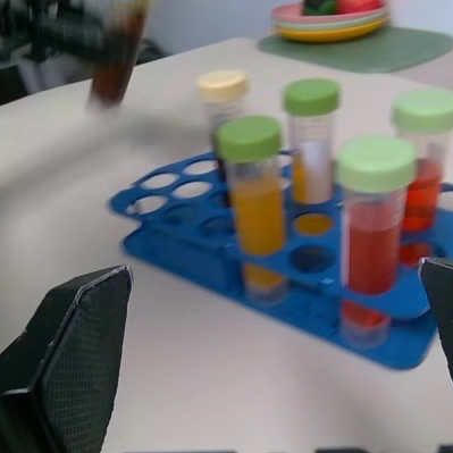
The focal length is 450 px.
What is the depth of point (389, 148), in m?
0.208
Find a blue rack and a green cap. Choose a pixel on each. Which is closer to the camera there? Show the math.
Blue rack: at (185, 237), depth ≈ 30.1 cm
Green cap: at (375, 164), depth ≈ 19.7 cm
Compare the depths: 19.7 < 30.1
Closer: green cap
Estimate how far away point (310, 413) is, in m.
0.231
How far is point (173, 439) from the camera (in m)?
0.229
